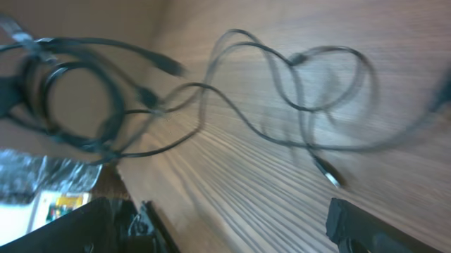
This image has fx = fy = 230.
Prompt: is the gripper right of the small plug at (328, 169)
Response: Nope

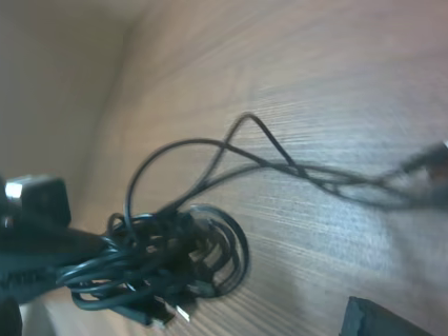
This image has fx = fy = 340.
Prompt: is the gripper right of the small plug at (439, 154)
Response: Nope

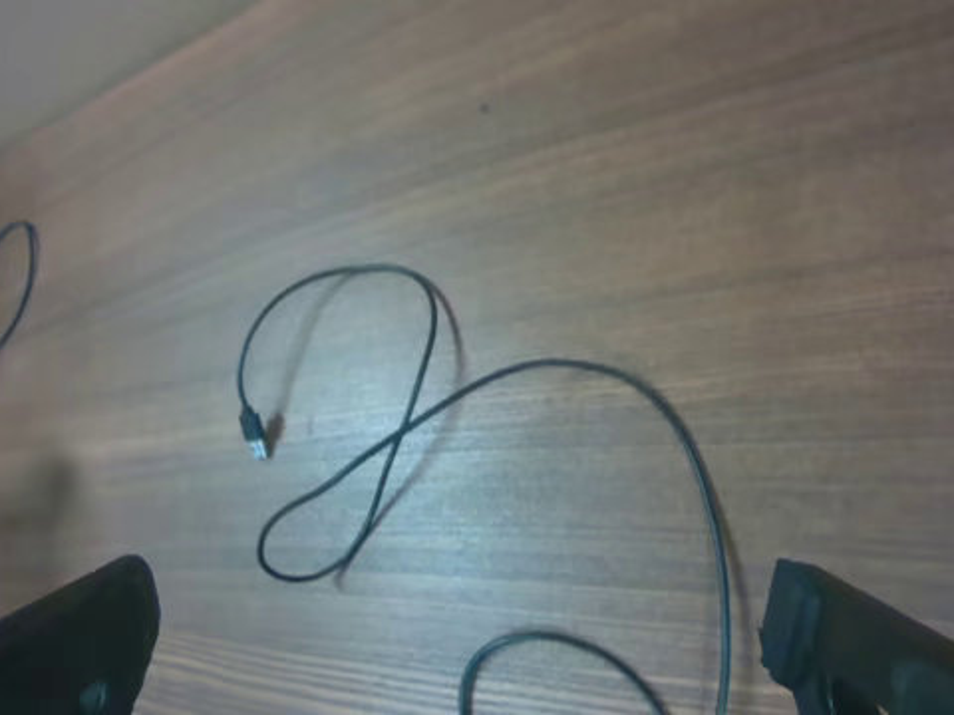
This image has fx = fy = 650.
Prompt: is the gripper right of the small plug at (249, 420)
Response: Yep

